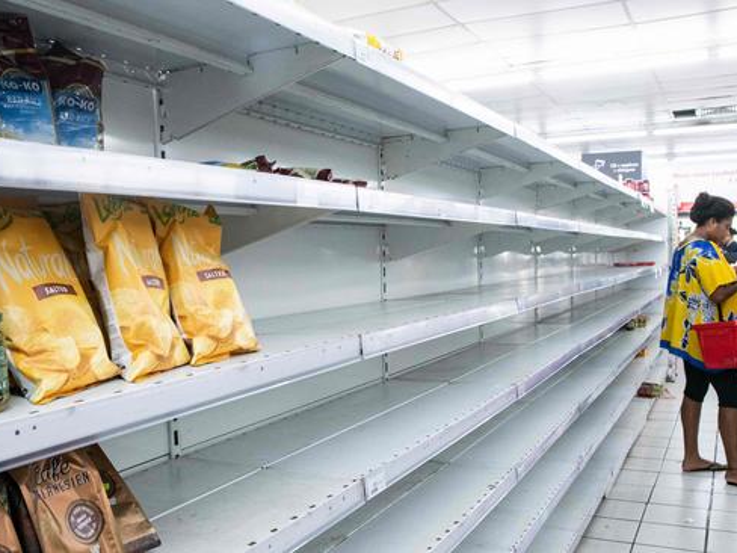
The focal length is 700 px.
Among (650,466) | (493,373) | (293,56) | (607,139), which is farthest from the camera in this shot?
(607,139)

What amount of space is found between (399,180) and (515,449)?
49.0 inches

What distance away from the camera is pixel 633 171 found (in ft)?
31.5

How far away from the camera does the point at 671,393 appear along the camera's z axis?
7187 mm

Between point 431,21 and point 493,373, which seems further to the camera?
point 431,21

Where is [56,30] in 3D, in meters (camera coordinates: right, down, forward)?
(-0.61, -0.48, 1.34)

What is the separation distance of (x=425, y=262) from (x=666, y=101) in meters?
7.83

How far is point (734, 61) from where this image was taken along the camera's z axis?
26.1ft

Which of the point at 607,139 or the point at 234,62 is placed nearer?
the point at 234,62

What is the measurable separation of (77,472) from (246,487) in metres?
0.67

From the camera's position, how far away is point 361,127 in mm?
2648

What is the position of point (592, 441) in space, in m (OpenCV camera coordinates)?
(1.19, 0.88, 3.81)

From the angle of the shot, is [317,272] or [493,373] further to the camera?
[493,373]

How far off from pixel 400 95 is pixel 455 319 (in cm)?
72

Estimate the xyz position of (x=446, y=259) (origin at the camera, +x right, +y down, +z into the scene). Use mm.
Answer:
(407, -92, 3728)

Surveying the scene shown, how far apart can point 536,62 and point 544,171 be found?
14.0ft

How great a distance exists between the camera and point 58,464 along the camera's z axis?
0.95 meters

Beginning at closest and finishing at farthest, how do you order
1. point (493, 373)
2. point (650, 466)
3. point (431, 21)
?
point (493, 373) → point (650, 466) → point (431, 21)

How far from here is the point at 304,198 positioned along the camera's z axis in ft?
4.63

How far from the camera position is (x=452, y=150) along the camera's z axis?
267 centimetres

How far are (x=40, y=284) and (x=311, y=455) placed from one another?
3.39 ft

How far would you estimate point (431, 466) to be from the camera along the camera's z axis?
2.79 m

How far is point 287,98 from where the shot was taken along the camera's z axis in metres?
2.15
